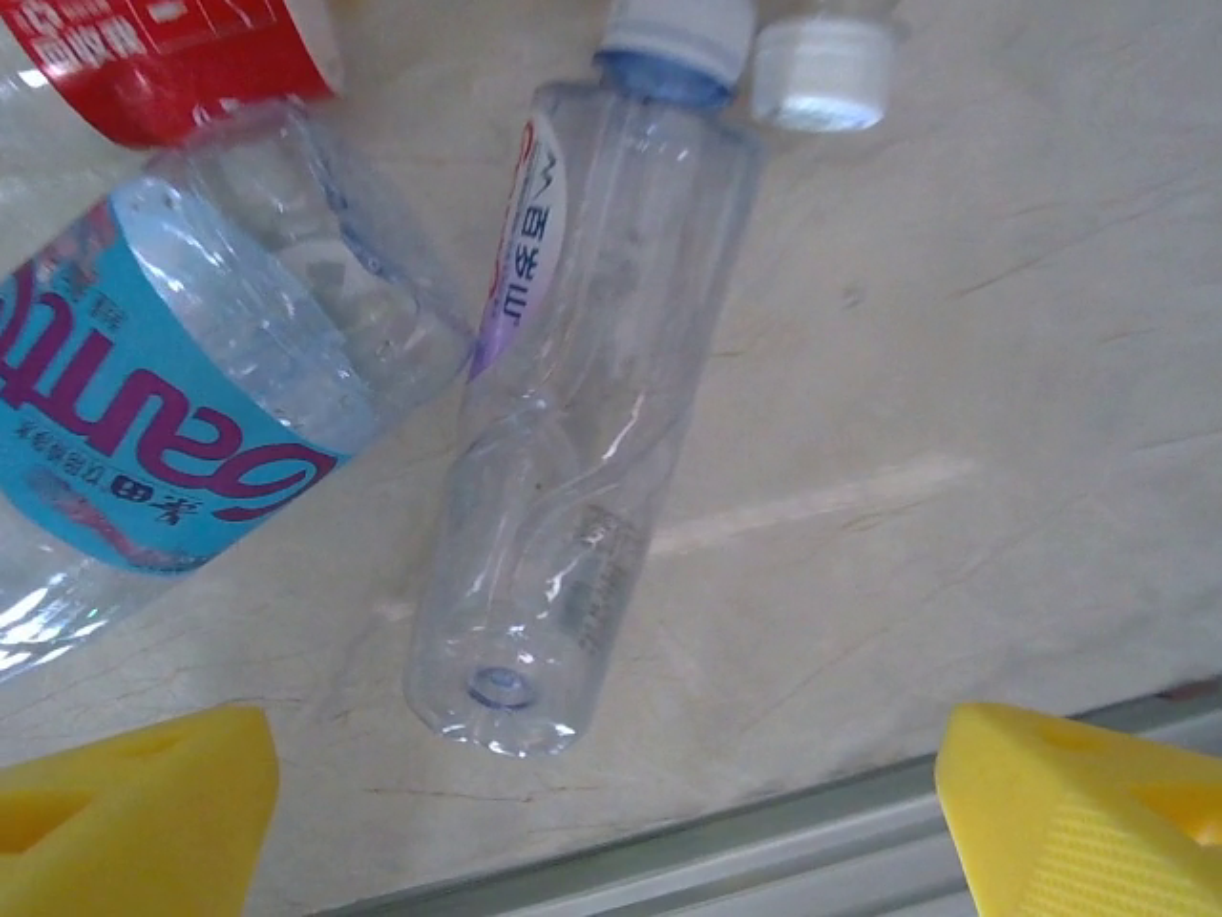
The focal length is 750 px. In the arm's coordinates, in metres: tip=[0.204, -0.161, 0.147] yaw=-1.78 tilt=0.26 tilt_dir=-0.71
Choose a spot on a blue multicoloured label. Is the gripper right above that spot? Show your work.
Blue multicoloured label: at (138, 453)
Spot straight below the gripper: (556, 529)
Offset right in the picture ≈ -0.078 m
Offset up in the picture ≈ 0.026 m
Picture right, in the arm's axes = (cos(yaw), sin(yaw)) = (cos(-1.78), sin(-1.78)) = (-0.208, -0.978)
Picture up, in the arm's axes = (-sin(yaw), cos(yaw)) = (0.978, -0.208)
Move = offset right × picture right + offset up × picture up = -0.078 × (-0.208, -0.978) + 0.026 × (0.978, -0.208) = (0.042, 0.071) m
New position = tip + move = (0.204, -0.161) + (0.042, 0.071) = (0.246, -0.090) m
Distance to move = √(0.042² + 0.071²) = 0.082 m
Lined up (within 0.02 m)? 0.082 ≥ 0.02, so no
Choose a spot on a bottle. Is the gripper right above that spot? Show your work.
Bottle: at (634, 191)
Spot straight below the gripper: (556, 529)
Offset right in the picture ≈ 0.018 m
Offset up in the picture ≈ 0.075 m
Picture right, in the arm's axes = (cos(yaw), sin(yaw)) = (cos(-1.78), sin(-1.78)) = (-0.208, -0.978)
Picture up, in the arm's axes = (-sin(yaw), cos(yaw)) = (0.978, -0.208)
Move = offset right × picture right + offset up × picture up = 0.018 × (-0.208, -0.978) + 0.075 × (0.978, -0.208) = (0.070, -0.033) m
New position = tip + move = (0.204, -0.161) + (0.070, -0.033) = (0.274, -0.194) m
Distance to move = √(0.070² + (-0.033)²) = 0.077 m
Lined up (within 0.02 m)? 0.077 ≥ 0.02, so no
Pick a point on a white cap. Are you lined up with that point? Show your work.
White cap: at (825, 67)
Spot straight below the gripper: (556, 529)
Offset right in the picture ≈ 0.058 m
Offset up in the picture ≈ 0.101 m
Picture right, in the arm's axes = (cos(yaw), sin(yaw)) = (cos(-1.78), sin(-1.78)) = (-0.208, -0.978)
Picture up, in the arm's axes = (-sin(yaw), cos(yaw)) = (0.978, -0.208)
Move = offset right × picture right + offset up × picture up = 0.058 × (-0.208, -0.978) + 0.101 × (0.978, -0.208) = (0.087, -0.078) m
New position = tip + move = (0.204, -0.161) + (0.087, -0.078) = (0.291, -0.239) m
Distance to move = √(0.087² + (-0.078)²) = 0.117 m
Lined up (within 0.02 m)? 0.117 ≥ 0.02, so no
